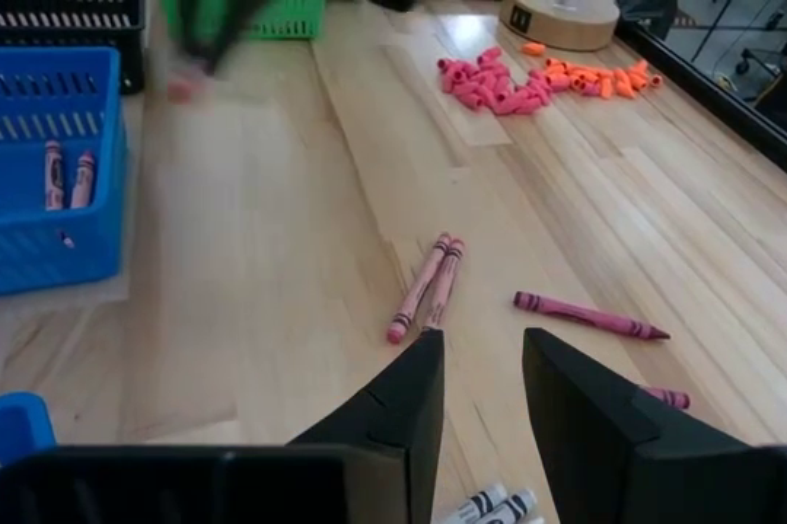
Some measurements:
Question: In this wrist-cam shot, is the blue tray at x=50, y=99 on the left or the right side of the fingers?
Answer: left

Question: you need to point at the blue tray at x=50, y=99 - up or down in your camera picture?
Answer: up

Question: Fingertips: closer than 10 in to the pink crayon at x=455, y=252? Yes or no?
Answer: yes

Question: how far forward along the gripper's pointing direction is the blue tray at x=50, y=99 relative to the finger tips
In inches, please. Number only.
Answer: 8.2

